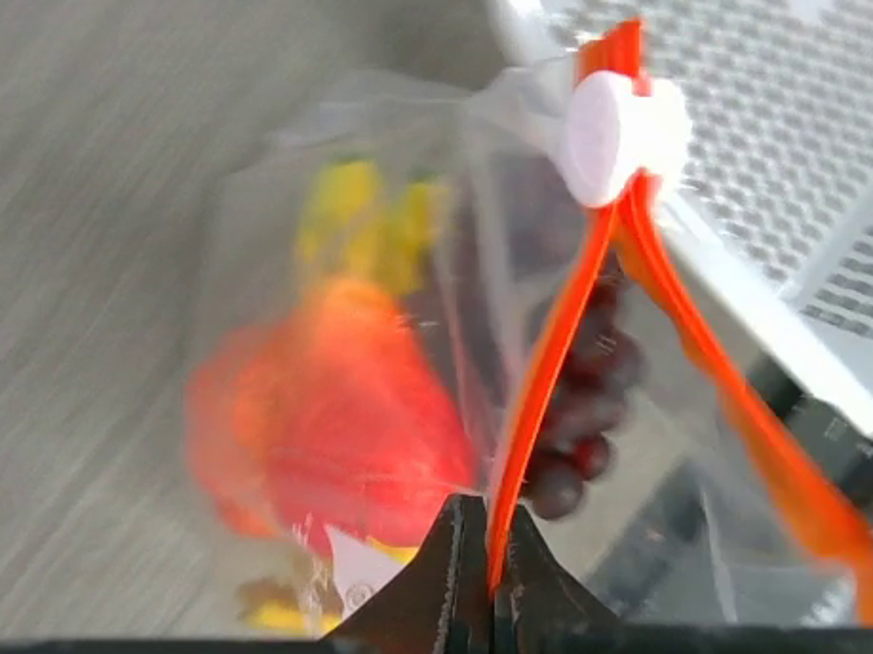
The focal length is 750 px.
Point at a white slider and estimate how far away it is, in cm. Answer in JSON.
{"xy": [619, 132], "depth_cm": 9.1}
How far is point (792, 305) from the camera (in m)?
0.385
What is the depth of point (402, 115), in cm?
30.9
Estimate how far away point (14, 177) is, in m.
0.275
